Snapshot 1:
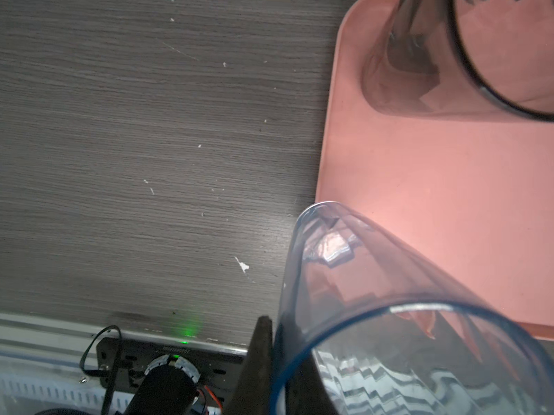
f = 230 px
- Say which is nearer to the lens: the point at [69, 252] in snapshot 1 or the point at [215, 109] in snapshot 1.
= point at [215, 109] in snapshot 1
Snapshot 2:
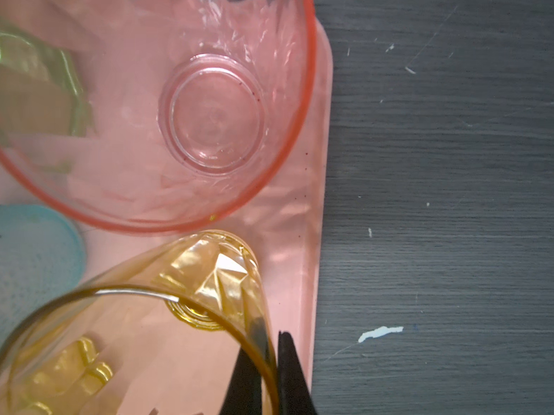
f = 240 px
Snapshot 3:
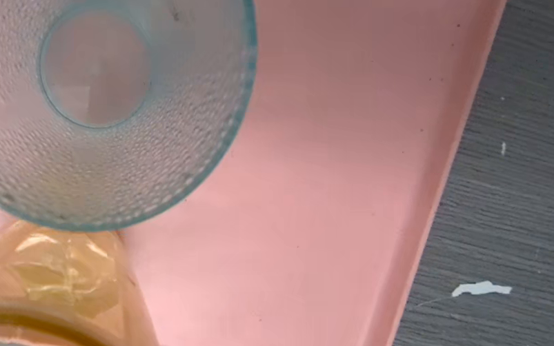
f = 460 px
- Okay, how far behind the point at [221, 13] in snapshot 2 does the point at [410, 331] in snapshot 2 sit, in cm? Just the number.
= 4.0
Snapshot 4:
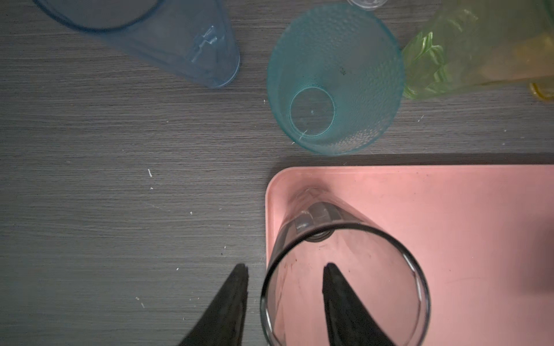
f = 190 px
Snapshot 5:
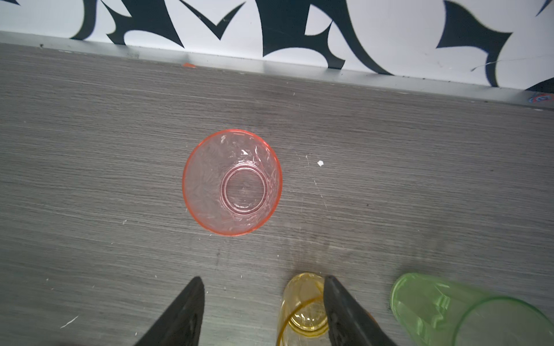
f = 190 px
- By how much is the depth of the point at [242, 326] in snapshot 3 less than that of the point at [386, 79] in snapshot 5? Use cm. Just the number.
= 4.0
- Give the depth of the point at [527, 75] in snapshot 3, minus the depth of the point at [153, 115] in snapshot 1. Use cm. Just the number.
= 5.8
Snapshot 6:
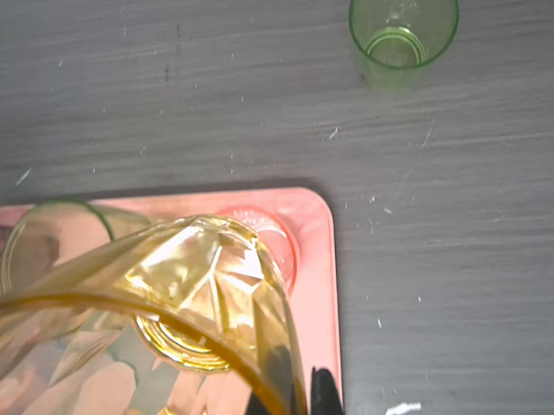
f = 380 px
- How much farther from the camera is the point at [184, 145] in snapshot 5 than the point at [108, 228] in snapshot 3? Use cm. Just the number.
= 16.0
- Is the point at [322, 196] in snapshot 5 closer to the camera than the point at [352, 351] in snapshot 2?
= no
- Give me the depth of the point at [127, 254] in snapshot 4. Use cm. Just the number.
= 25.0
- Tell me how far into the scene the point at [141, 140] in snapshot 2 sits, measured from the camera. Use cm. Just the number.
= 14.5
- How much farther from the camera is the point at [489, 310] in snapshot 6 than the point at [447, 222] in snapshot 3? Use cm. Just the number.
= 5.3
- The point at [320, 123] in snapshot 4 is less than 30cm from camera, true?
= yes
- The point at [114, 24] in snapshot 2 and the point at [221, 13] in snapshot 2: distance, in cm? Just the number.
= 6.0
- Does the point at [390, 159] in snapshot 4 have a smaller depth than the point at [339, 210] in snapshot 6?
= yes
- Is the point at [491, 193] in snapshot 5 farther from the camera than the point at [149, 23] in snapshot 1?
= yes
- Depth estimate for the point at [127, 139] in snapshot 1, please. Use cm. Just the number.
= 23.0
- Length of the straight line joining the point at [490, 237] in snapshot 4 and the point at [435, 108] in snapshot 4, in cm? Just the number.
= 16.4
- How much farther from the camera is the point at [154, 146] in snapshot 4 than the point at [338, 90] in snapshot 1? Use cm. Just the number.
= 3.2
